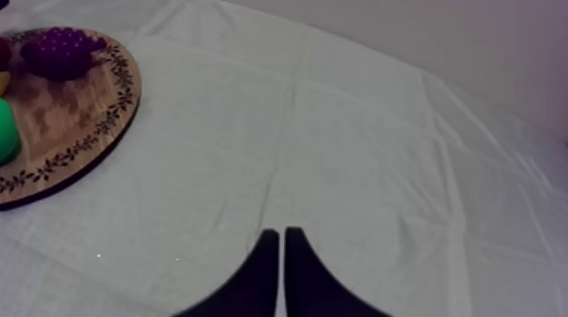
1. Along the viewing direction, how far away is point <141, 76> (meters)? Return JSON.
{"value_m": 0.409}
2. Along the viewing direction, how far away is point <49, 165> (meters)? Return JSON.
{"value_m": 0.285}
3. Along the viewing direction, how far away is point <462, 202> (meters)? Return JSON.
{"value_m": 0.390}
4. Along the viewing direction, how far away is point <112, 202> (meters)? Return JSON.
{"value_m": 0.284}
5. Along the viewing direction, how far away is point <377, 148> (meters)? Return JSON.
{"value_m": 0.418}
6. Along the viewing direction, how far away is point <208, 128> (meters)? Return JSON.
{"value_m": 0.377}
